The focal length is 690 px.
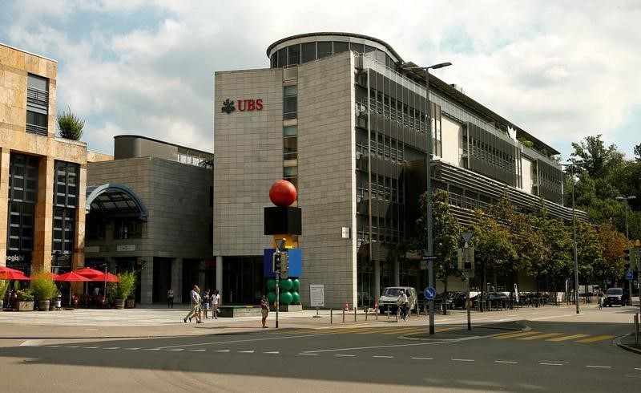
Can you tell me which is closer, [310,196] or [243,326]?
[243,326]

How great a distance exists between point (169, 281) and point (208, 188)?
10.1 metres

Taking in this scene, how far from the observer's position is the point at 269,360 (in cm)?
1762

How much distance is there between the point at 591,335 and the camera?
28.1m

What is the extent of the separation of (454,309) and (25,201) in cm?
3548

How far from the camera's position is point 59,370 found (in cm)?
1490

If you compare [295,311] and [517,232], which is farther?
[517,232]

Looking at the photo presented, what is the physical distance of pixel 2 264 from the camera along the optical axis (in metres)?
49.5

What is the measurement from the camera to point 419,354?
19641 millimetres

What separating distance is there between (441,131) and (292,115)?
17.9 meters

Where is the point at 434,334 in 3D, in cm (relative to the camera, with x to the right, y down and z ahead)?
(437, 530, 2636)

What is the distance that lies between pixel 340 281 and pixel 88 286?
25.5m

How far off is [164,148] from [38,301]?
31564 mm

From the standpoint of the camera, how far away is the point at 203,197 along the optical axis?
69.4 metres

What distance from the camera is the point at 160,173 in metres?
64.8

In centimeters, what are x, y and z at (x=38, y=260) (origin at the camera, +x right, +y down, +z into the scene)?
(-2174, 490, 5297)

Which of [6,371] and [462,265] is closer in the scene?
[6,371]

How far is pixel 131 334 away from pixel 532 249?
45030 millimetres

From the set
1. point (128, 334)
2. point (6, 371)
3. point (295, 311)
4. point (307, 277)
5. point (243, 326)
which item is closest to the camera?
point (6, 371)

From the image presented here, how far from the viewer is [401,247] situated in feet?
189

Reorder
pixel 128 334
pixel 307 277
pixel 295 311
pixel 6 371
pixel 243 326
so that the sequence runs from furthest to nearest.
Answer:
pixel 307 277, pixel 295 311, pixel 243 326, pixel 128 334, pixel 6 371

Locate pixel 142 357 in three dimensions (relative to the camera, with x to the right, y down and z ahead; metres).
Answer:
(-4.72, 4.26, 18.23)

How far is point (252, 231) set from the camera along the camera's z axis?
59781 mm
